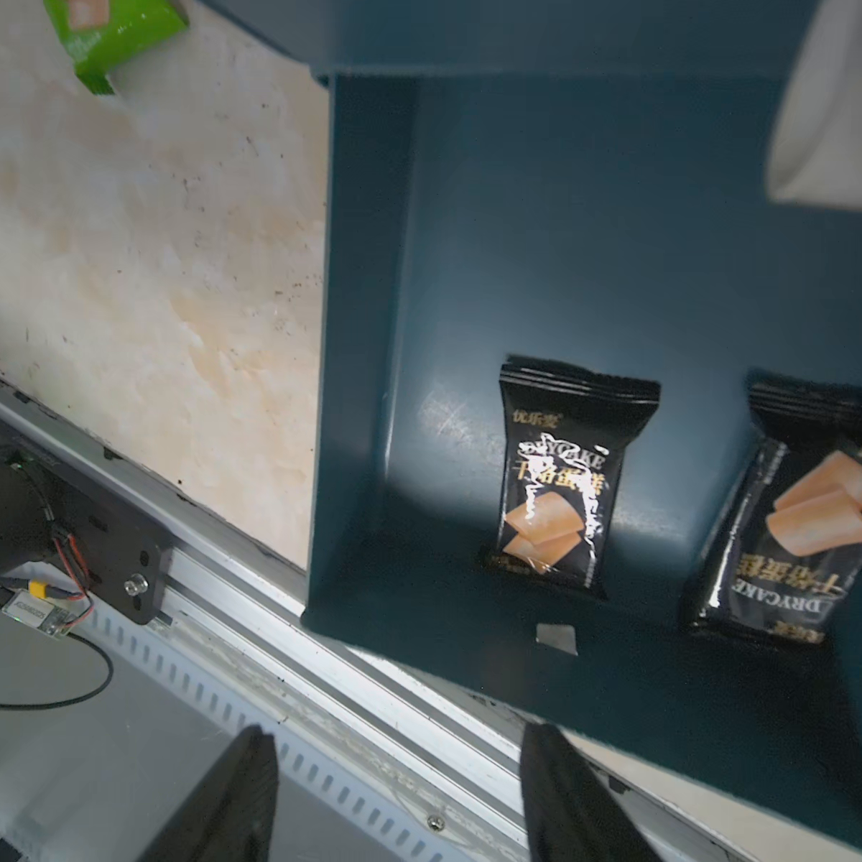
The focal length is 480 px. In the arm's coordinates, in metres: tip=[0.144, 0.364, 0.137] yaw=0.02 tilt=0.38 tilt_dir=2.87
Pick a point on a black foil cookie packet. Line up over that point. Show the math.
Black foil cookie packet: at (849, 447)
Spot straight below the gripper: (513, 494)
Offset right in the picture ~ 0.097 m
Offset up in the picture ~ 0.031 m
Picture right, in the arm's axes = (cos(yaw), sin(yaw)) = (cos(0.02), sin(0.02)) = (1.000, 0.020)
Picture up, in the arm's axes = (-sin(yaw), cos(yaw)) = (-0.020, 1.000)
Move = offset right * picture right + offset up * picture up = 0.097 * (1.000, 0.020) + 0.031 * (-0.020, 1.000) = (0.096, 0.033) m
New position = tip + move = (0.144, 0.364) + (0.096, 0.033) = (0.240, 0.397) m
Distance to move = sqrt(0.096**2 + 0.033**2) = 0.102 m
Already lined up (within 0.02 m)? 0.102 >= 0.02, so no
